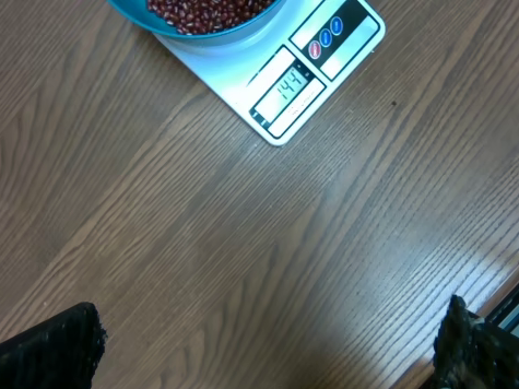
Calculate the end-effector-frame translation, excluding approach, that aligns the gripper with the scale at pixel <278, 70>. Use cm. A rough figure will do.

right: 0 cm / up: 3 cm

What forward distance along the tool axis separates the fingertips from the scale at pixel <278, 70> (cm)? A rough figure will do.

approximately 27 cm

